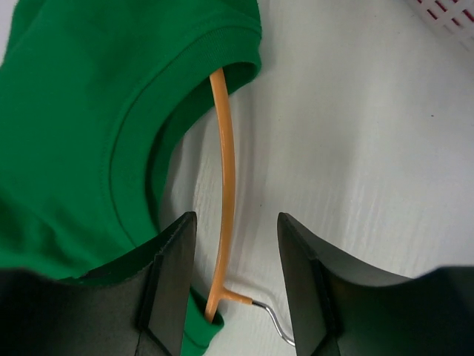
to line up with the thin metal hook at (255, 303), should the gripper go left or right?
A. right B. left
A
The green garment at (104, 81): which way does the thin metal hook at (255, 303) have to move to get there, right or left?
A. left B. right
A
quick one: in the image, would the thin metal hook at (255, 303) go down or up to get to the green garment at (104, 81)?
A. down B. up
B
